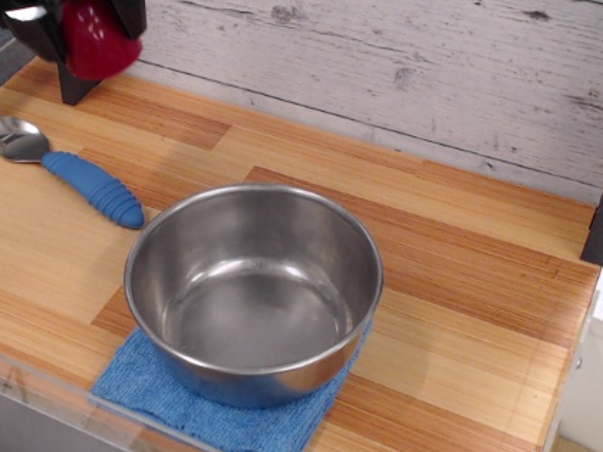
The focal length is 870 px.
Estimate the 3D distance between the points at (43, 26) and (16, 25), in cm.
1.3
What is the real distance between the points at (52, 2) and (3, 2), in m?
0.023
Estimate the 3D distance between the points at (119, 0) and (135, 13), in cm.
1.6
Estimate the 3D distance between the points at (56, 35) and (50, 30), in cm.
1.4
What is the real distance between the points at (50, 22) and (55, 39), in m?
0.010
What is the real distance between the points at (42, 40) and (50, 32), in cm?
0.6
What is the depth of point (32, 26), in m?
0.414
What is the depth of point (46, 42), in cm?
43.2
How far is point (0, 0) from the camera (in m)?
0.413
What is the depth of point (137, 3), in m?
0.421
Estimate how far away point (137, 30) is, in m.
0.447
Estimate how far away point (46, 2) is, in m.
0.415
